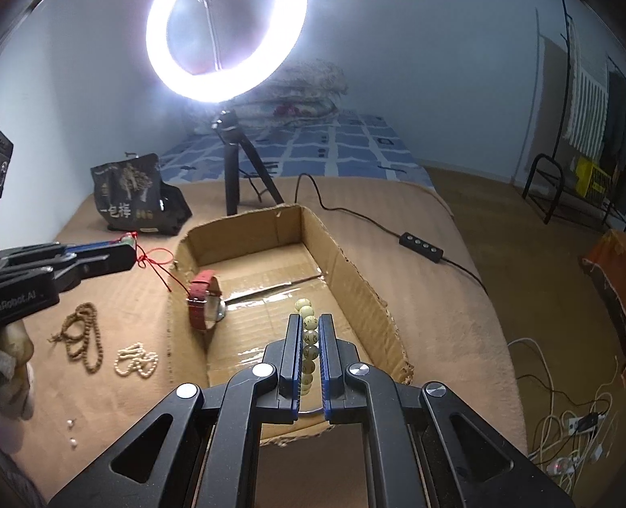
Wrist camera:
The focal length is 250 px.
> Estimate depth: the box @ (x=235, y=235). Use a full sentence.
From where the picture was taken, the box @ (x=235, y=235) is about 31.9 cm away.
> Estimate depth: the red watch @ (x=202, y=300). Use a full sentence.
From where the picture was taken, the red watch @ (x=202, y=300) is about 21.3 cm away.
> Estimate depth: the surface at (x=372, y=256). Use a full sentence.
From where the picture was taken, the surface at (x=372, y=256) is about 34.0 cm away.
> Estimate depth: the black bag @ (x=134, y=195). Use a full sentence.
From where the picture was taken, the black bag @ (x=134, y=195) is about 35.8 cm away.
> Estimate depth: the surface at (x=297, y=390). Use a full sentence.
From where the picture was taken, the surface at (x=297, y=390) is about 7.4 cm away.
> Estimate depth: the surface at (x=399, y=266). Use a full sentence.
From where the picture was taken, the surface at (x=399, y=266) is about 32.3 cm away.
